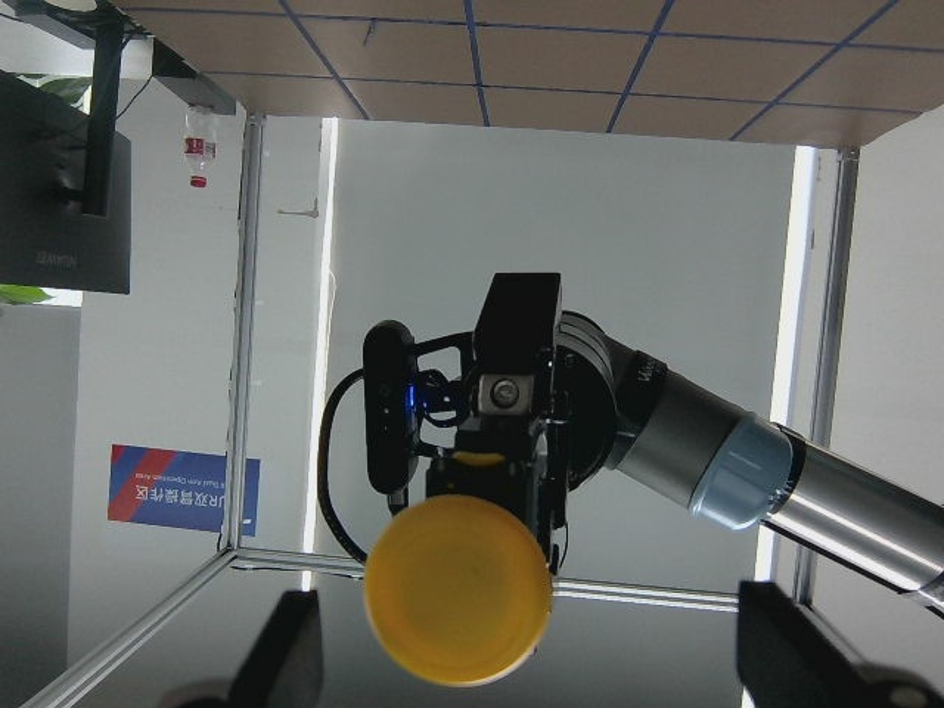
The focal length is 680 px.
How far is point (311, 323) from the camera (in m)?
2.388
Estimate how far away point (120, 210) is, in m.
1.319
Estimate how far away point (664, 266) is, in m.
2.277
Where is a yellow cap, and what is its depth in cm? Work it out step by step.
Location: (457, 578)
Edges: (366, 590), (550, 590)
Span in the image = 550 - 366 = 184 px
Real span ≈ 3.8 cm
Depth = focal length · real span / span in the image = 680 · 3.8 / 184 = 14.0 cm
